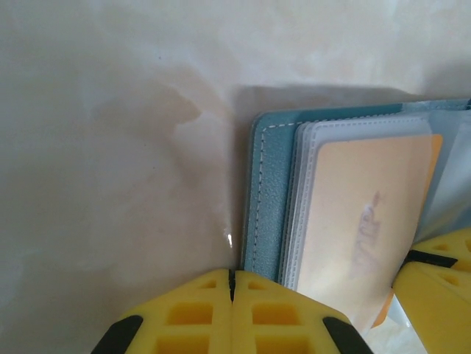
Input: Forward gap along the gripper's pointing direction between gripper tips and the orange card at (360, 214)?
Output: 12 mm
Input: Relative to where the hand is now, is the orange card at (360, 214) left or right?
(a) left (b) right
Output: (b) right
